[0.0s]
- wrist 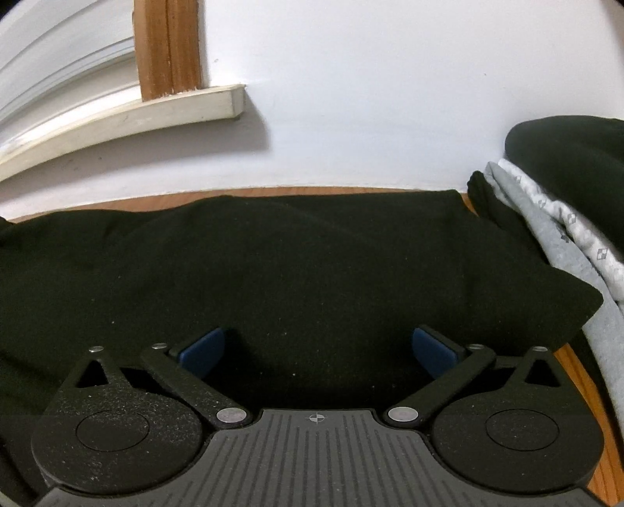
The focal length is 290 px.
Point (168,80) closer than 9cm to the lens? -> no
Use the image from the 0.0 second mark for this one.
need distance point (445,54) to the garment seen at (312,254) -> ~23.6cm
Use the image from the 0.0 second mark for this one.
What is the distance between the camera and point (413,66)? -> ~22.3cm
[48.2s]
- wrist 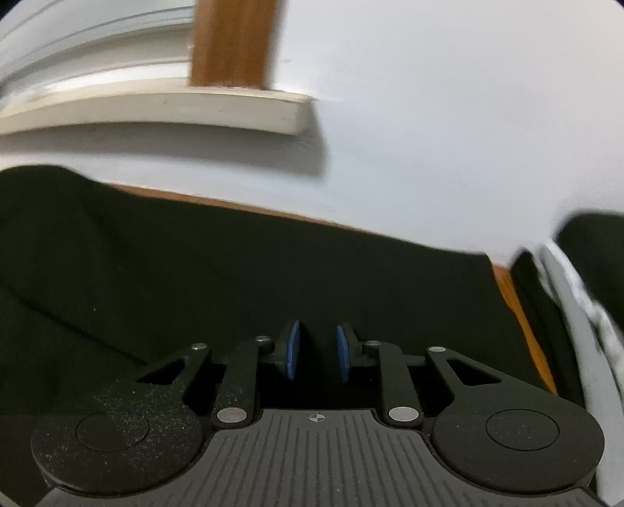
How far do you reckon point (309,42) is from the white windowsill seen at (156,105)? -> ~14.8cm
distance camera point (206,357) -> ~8.1cm
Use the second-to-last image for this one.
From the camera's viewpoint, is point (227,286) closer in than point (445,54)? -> yes
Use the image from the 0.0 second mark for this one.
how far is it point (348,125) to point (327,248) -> ~14.3cm
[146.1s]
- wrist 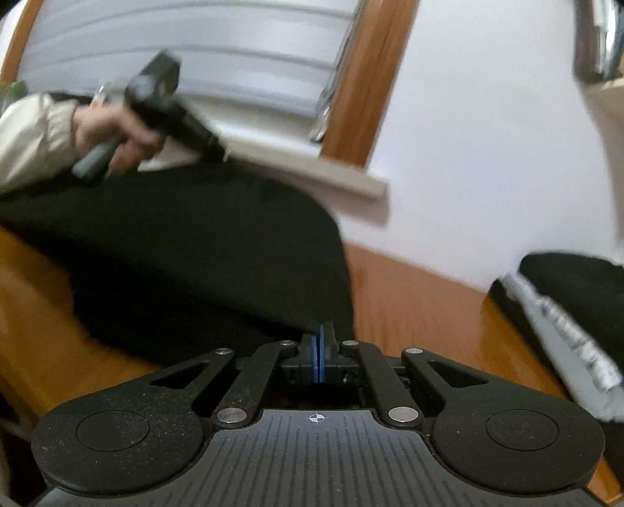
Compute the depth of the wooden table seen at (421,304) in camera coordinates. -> ~34.5cm
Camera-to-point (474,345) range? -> ~28.2cm
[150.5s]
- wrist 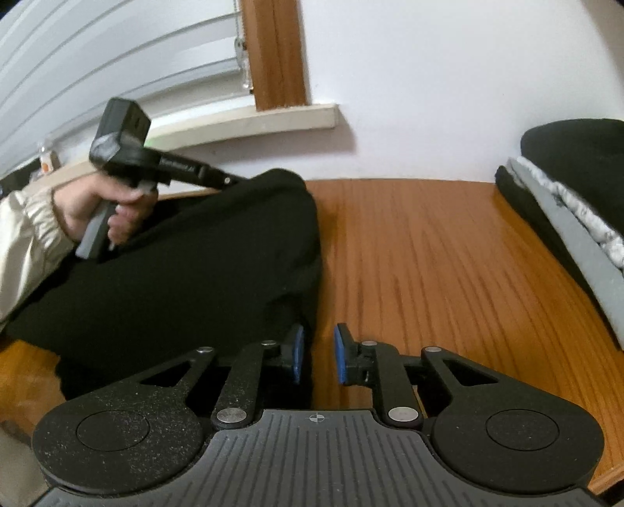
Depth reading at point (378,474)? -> ~4.0cm
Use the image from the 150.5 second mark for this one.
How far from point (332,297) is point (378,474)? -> ~19.3cm
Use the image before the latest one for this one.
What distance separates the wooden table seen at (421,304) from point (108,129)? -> ~43.5cm
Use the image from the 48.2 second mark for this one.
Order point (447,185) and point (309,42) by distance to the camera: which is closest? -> point (309,42)
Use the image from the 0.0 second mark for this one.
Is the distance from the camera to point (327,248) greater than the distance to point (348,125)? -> no
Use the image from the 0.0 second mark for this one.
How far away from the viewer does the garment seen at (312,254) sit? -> ~19.3cm
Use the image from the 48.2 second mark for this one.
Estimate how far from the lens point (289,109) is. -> ~21.2cm
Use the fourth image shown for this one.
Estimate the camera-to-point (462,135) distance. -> ~36.4cm
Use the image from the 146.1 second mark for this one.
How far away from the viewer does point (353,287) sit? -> ~33.6cm
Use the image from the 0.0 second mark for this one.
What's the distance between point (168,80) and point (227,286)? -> ~21.0cm
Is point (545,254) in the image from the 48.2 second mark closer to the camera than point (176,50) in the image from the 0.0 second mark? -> no
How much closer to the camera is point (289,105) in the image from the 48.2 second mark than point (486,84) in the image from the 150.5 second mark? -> 9.9cm
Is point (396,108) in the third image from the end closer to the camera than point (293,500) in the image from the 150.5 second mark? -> no
